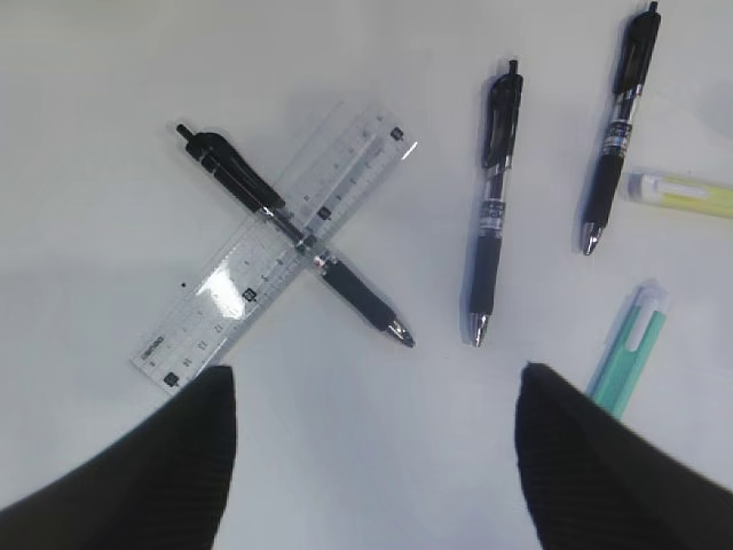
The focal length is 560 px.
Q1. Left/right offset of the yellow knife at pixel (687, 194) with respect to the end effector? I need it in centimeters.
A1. Around 16.5 cm right.

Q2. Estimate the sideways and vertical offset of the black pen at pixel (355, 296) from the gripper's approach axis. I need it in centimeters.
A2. Go 0.9 cm left and 3.9 cm down.

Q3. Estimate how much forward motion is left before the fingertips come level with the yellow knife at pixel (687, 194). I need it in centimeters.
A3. 19.1 cm ahead.

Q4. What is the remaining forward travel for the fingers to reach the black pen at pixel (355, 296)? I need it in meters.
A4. Close to 0.137 m.

